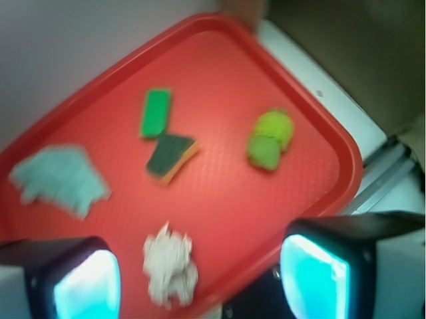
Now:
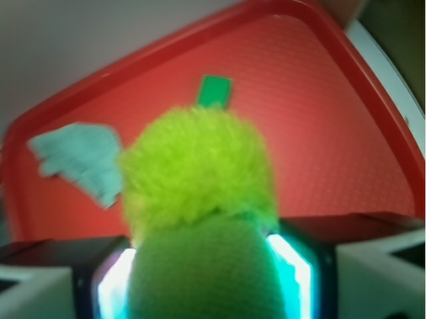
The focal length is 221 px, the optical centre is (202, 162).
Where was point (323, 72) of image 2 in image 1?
[244, 71]
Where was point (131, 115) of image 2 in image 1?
[94, 134]
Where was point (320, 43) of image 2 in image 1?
[238, 48]
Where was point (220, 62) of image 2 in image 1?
[160, 77]
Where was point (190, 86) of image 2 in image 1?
[139, 101]
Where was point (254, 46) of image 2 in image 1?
[186, 60]
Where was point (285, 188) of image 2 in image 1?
[229, 167]
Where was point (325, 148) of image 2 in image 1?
[256, 129]
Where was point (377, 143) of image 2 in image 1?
[297, 117]
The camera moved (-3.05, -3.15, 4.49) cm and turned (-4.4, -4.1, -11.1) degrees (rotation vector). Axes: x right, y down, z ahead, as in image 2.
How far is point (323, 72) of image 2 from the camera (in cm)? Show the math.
Same point in image 1: (244, 71)
Lens distortion: too large to triangulate
Depth by eye ≈ 22.9 cm
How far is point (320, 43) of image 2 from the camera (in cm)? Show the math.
Same point in image 1: (238, 48)
Lens distortion: too large to triangulate
Depth by eye ≈ 23.5 cm
